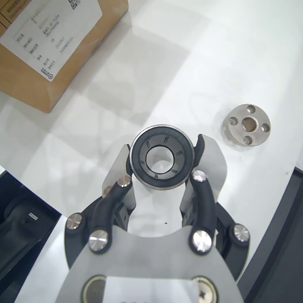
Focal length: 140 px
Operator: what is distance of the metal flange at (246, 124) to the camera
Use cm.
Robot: 17.1
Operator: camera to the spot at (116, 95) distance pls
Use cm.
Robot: 20.9
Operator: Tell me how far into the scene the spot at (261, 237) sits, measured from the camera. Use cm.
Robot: 17.4
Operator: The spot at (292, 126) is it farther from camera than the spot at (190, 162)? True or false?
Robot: True.
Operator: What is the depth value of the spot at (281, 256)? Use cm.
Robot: 32.9
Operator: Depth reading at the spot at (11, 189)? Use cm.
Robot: 52.3
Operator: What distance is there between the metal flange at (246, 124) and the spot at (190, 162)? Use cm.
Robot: 12.7
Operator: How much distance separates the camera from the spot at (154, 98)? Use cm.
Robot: 20.4
